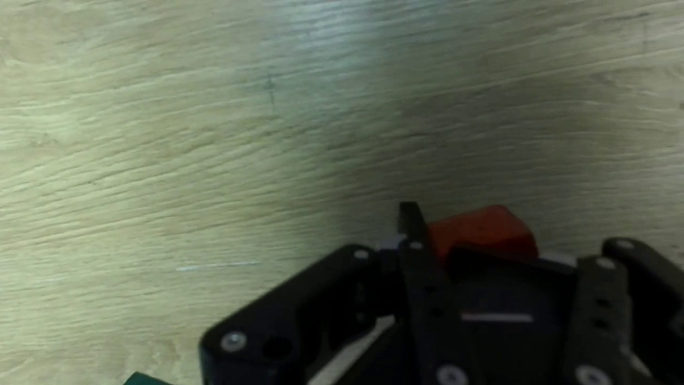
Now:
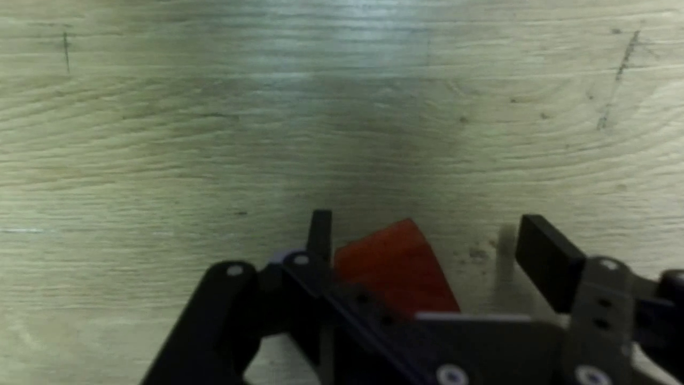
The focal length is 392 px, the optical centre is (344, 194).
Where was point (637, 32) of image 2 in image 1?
out of view
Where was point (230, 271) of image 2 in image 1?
on the gripper
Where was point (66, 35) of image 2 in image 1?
[270, 76]
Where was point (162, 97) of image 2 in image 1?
[364, 124]
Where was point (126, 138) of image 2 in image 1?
[333, 167]
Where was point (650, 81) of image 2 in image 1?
out of view
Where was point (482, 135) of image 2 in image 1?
out of view
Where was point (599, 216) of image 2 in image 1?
out of view
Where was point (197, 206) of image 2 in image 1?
hidden
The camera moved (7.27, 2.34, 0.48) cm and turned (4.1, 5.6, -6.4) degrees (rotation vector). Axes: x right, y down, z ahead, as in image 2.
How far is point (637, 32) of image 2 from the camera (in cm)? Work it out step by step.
In image 1: out of view, so can't triangulate
Depth by eye ≈ 16.8 cm
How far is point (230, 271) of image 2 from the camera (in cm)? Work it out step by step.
In image 1: it moves with the camera, so can't triangulate
Depth by eye ≈ 10.9 cm
